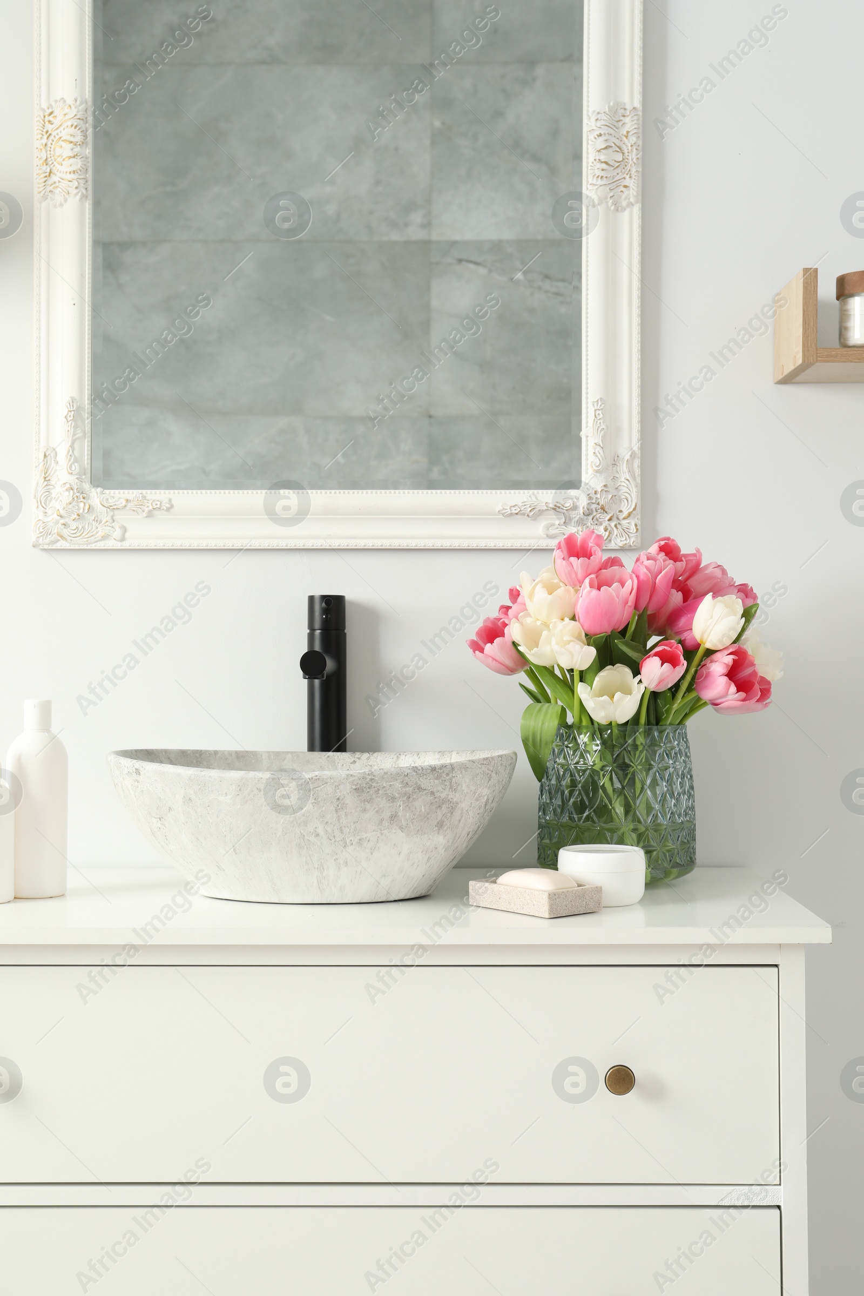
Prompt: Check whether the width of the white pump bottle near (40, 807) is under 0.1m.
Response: yes

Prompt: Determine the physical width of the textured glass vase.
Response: 0.16m

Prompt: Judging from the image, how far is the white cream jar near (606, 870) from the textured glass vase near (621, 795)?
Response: 0.12m

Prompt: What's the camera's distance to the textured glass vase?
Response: 1.45m

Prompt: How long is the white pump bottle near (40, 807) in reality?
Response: 0.20m

